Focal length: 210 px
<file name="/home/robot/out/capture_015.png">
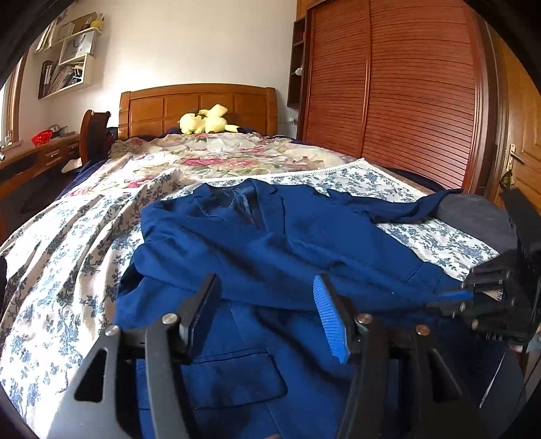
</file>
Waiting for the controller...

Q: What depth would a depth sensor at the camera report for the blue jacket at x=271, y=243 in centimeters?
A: 32.2 cm
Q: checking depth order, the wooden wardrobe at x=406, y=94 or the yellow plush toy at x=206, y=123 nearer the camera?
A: the wooden wardrobe
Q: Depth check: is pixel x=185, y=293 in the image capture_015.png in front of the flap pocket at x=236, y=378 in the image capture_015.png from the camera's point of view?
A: no
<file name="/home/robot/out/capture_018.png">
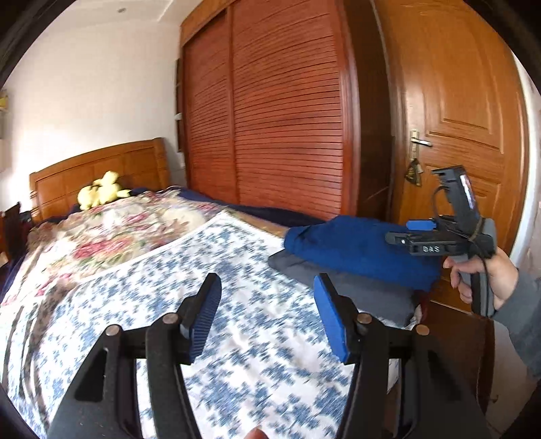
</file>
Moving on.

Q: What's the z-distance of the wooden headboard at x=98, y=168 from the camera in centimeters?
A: 130.0 cm
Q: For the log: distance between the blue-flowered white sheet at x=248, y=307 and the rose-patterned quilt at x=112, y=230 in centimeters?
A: 103.7 cm
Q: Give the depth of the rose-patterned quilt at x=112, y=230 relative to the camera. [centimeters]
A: 97.8 cm
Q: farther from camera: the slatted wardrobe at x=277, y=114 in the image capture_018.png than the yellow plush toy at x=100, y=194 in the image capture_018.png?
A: no
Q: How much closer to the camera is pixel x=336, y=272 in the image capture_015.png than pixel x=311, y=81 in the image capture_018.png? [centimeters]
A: 38.4 cm
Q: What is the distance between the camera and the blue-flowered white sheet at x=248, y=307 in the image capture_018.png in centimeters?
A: 46.2 cm
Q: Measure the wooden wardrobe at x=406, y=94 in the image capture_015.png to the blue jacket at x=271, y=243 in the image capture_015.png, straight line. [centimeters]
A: 104.2 cm
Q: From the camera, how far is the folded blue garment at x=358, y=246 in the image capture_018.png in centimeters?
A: 41.2 cm
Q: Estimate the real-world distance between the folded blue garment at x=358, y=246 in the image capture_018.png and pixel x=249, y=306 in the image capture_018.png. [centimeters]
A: 28.3 cm
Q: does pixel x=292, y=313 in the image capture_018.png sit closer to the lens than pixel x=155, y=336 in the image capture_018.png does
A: no
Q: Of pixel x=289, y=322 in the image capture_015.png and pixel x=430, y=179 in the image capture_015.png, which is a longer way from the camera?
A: pixel x=430, y=179 in the image capture_015.png
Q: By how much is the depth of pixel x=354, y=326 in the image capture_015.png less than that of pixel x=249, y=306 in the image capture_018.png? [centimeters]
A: 39.0 cm
